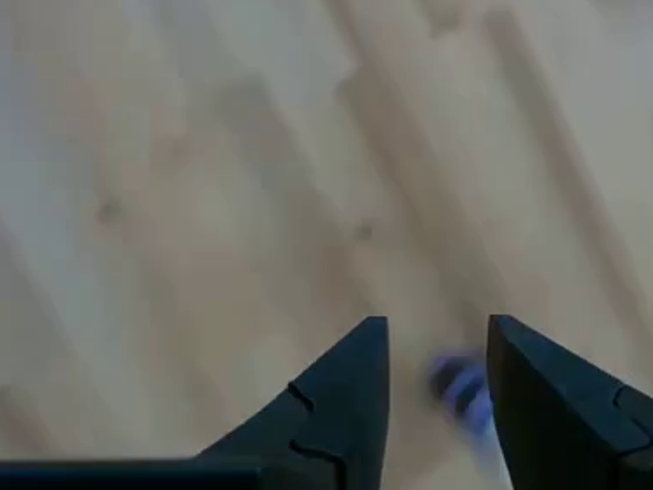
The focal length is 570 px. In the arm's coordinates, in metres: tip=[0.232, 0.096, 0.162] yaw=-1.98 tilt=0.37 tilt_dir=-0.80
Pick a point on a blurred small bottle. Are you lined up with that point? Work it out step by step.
Blurred small bottle: at (461, 386)
Where the gripper would land: (363, 280)
Offset right in the image ≈ 0.049 m
Offset up in the image ≈ -0.054 m
Image right, in the arm's axes = (cos(yaw), sin(yaw)) = (cos(-1.98), sin(-1.98)) = (-0.398, -0.917)
Image up, in the arm's axes = (-sin(yaw), cos(yaw)) = (0.917, -0.398)
Move = offset right · image right + offset up · image up = 0.049 · (-0.398, -0.917) + (-0.054) · (0.917, -0.398) = (-0.069, -0.023) m
Target = tip + move = (0.232, 0.096) + (-0.069, -0.023) = (0.163, 0.073) m
Distance to move = √((-0.069)² + (-0.023)²) = 0.073 m
Lined up (within 0.02 m)? 0.073 ≥ 0.02, so no
